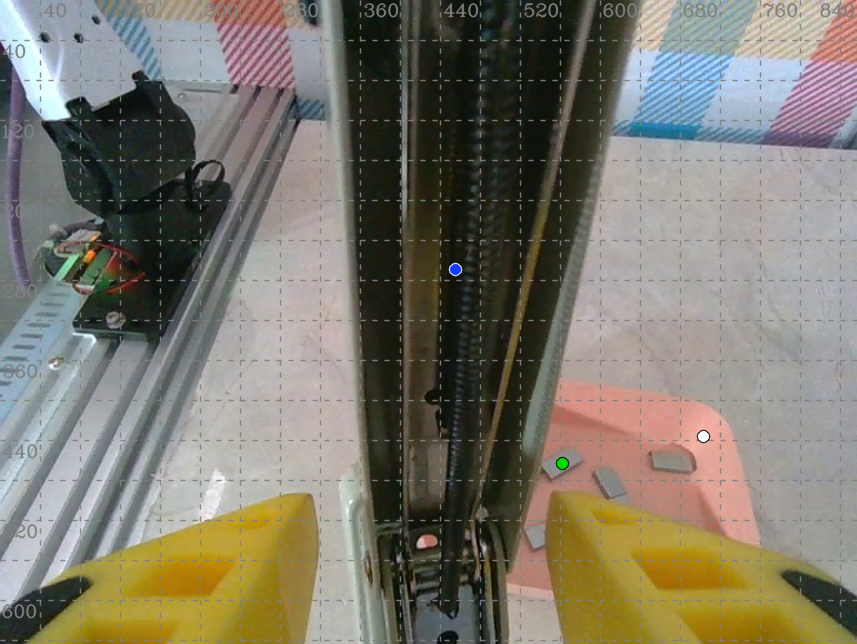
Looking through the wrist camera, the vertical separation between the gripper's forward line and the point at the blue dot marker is 2.0 in up.
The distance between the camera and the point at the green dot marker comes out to 13.8 in.
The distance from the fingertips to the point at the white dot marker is 12.3 in.
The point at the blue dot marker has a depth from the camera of 2.6 in.
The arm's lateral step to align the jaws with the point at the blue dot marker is 0.1 in to the right.
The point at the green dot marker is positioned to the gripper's right.
